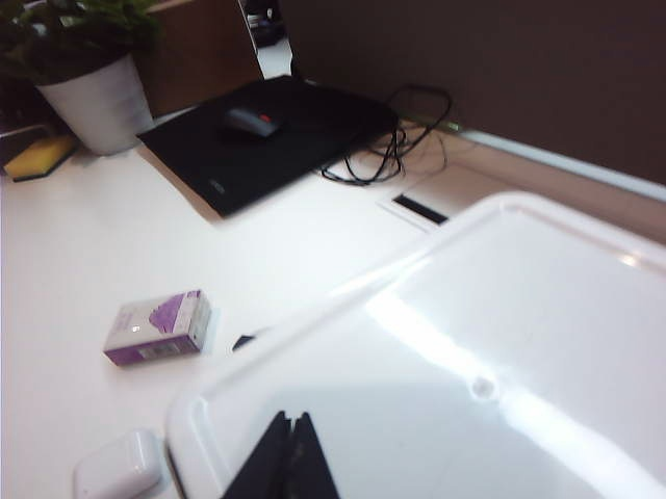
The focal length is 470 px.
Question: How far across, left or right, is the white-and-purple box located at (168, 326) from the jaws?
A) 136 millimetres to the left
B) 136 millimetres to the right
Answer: A) 136 millimetres to the left

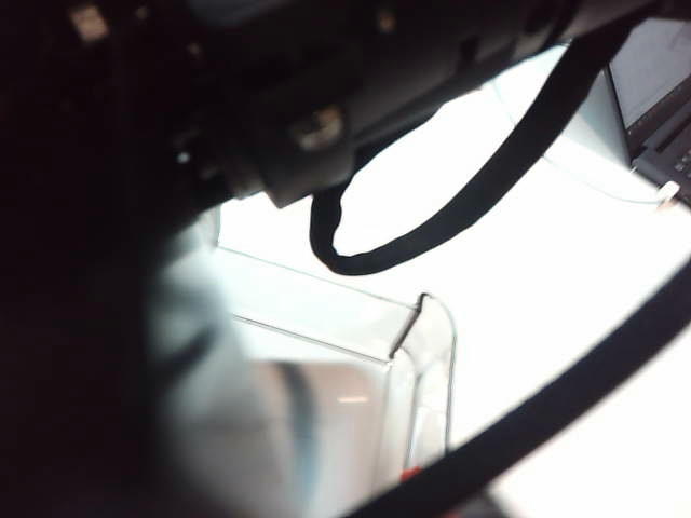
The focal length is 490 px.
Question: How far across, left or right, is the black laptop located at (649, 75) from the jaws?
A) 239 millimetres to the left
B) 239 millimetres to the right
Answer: B) 239 millimetres to the right

